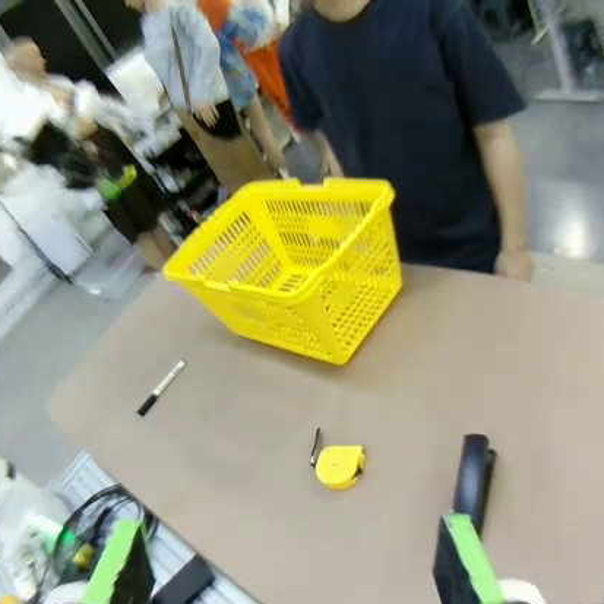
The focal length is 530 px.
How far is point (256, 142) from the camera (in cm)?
233.0
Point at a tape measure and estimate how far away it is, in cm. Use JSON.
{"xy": [340, 465], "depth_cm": 67.0}
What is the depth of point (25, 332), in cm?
415.6
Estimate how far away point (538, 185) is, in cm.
238.8
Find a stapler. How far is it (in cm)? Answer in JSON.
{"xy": [474, 474], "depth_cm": 54.3}
